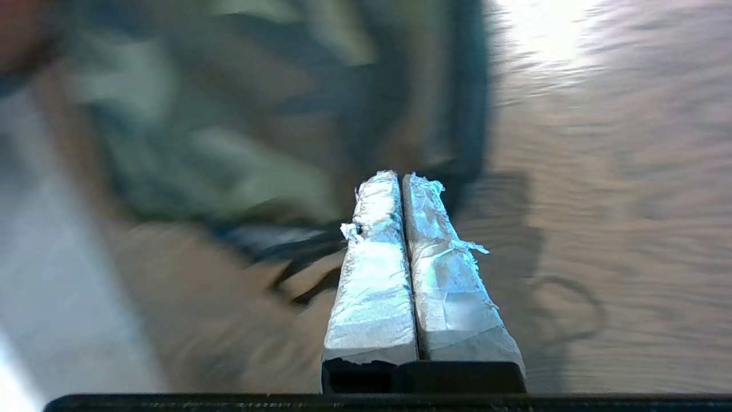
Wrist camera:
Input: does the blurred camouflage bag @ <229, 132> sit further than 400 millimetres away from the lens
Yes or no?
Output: No.
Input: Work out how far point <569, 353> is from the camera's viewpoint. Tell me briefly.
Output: Point <569, 353> has a depth from the camera of 379 millimetres.
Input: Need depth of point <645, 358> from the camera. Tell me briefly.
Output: The camera is separated from point <645, 358> by 353 millimetres.
